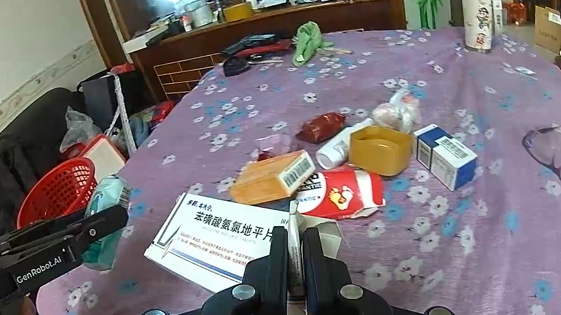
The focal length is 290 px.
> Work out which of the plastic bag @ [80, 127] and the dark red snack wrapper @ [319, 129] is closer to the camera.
The dark red snack wrapper.
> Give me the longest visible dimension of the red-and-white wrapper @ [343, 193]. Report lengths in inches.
3.6 inches.
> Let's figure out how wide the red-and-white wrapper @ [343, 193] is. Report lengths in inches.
2.0 inches.
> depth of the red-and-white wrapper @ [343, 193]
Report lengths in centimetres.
28.3 centimetres.
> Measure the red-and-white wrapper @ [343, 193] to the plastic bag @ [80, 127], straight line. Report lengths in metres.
1.223 metres.
